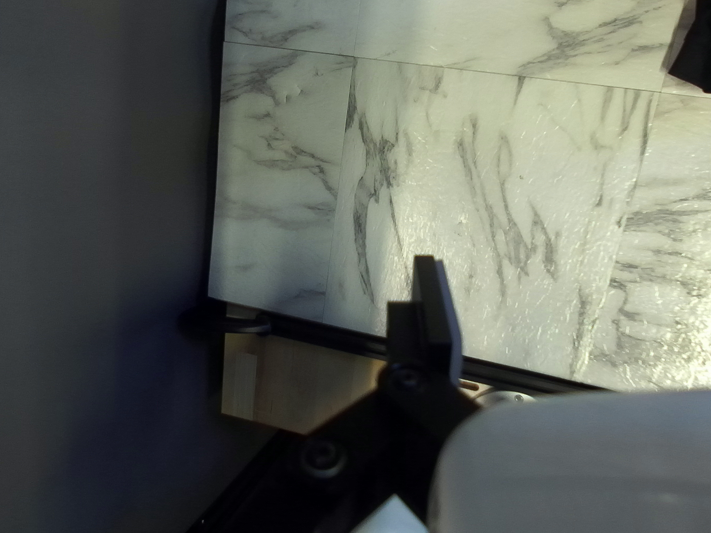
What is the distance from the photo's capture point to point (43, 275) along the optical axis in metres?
0.488

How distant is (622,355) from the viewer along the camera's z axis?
56.2 cm

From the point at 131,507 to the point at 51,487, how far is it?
5.85 inches

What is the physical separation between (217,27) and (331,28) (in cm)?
13.5

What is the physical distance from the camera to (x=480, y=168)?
0.565 m

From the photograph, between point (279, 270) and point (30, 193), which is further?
point (279, 270)

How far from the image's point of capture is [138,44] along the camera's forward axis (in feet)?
1.731

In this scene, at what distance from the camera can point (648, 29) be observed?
1.626ft

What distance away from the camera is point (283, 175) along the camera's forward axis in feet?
2.070

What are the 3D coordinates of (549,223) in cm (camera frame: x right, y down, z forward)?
(20.4, -4.5, 55.7)

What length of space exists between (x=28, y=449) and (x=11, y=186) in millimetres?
252

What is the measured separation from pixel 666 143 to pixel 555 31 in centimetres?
15.2

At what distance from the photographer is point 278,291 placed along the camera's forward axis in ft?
2.184

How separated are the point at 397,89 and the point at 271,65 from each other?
14.7 cm

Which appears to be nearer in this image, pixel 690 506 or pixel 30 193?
pixel 690 506

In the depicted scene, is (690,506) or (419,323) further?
(419,323)

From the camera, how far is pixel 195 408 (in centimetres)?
75.0

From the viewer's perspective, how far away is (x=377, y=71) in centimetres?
57.5

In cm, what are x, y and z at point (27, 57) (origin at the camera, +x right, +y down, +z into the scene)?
(-26.0, -16.6, 43.3)

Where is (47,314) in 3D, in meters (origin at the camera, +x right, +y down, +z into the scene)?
(-0.286, 0.044, 0.501)

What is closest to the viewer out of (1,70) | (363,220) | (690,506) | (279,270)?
(690,506)

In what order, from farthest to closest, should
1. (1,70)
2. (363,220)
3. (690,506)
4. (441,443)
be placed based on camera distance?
(363,220)
(1,70)
(441,443)
(690,506)

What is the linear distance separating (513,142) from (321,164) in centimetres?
21.3
